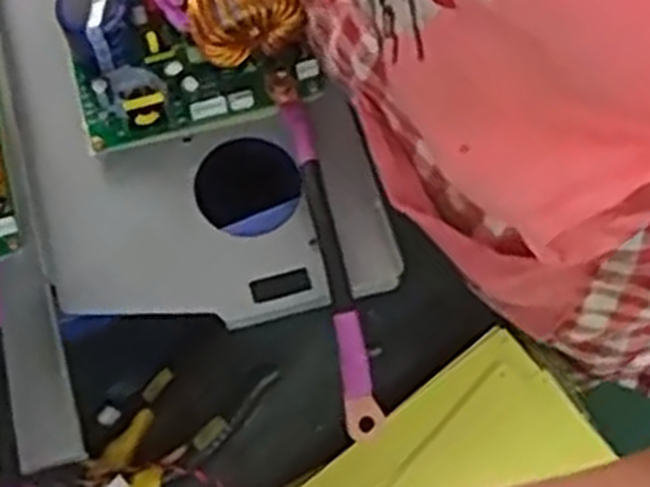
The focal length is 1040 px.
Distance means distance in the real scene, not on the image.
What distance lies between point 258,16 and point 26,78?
134 millimetres

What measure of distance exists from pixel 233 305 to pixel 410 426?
0.387ft

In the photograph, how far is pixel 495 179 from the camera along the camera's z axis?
0.294 metres

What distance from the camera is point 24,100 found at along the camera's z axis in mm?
527

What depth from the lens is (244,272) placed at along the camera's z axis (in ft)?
1.669

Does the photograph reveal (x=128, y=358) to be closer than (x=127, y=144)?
No

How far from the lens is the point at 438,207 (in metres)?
0.482

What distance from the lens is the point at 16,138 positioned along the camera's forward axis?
0.518 metres

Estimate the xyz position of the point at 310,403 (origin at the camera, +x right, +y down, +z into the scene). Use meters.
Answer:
(-0.009, 0.086, 0.569)

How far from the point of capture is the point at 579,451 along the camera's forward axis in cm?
54.0

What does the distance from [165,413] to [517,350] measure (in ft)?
0.620

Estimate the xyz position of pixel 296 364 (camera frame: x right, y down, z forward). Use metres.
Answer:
(-0.017, 0.065, 0.573)

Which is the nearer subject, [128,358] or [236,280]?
[236,280]

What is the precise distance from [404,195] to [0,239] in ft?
0.646

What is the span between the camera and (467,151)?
0.309 meters

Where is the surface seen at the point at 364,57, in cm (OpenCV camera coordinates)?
(1.6, -7.9, 44.4)

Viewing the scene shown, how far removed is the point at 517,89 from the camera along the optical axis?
0.965 ft

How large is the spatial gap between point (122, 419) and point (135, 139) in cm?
15.4

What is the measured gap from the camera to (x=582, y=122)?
0.879ft

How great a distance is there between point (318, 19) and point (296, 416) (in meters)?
0.213

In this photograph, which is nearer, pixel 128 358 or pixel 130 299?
pixel 130 299
